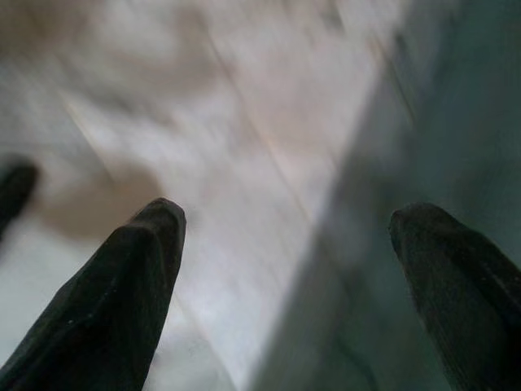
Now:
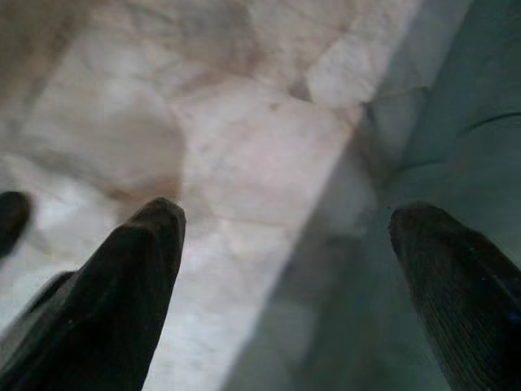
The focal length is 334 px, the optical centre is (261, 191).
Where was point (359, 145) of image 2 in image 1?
[391, 68]
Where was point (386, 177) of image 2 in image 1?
[420, 99]
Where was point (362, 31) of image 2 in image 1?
out of view
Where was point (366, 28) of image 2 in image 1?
out of view
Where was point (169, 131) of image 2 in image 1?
[207, 58]
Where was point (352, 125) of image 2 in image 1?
[383, 48]
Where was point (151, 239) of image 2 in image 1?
on the gripper
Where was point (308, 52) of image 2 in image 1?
out of view
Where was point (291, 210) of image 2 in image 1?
[331, 132]
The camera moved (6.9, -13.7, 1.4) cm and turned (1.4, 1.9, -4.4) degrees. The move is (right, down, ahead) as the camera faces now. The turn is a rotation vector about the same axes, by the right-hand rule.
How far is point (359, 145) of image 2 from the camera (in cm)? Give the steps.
Match in image 1: (391, 68)
Lens distortion: small
With the camera's turn undone = (391, 68) rotated by (-1.4, -1.9, 4.4) degrees = (386, 88)
Parallax in y = 88 − 145 = -57 px
Pixels from centre = 88 − 191 = -103 px
Depth = (focal length × move down − pixels from centre × move ahead) ÷ parallax = (334 × (-13.7) − (-103) × 1.4) ÷ (-57) = (-4575.8 − (-144.2)) ÷ (-57) = -4431.6 ÷ (-57) = 77.7 cm
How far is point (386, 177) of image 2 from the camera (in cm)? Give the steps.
Match in image 1: (420, 99)
Lens distortion: small
With the camera's turn undone = (420, 99) rotated by (-1.4, -1.9, 4.4) degrees = (412, 121)
Parallax in y = 121 − 177 = -56 px
Pixels from centre = 121 − 191 = -70 px
Depth = (focal length × move down − pixels from centre × move ahead) ÷ parallax = (334 × (-13.7) − (-70) × 1.4) ÷ (-56) = (-4575.8 − (-98)) ÷ (-56) = -4477.8 ÷ (-56) = 80.0 cm
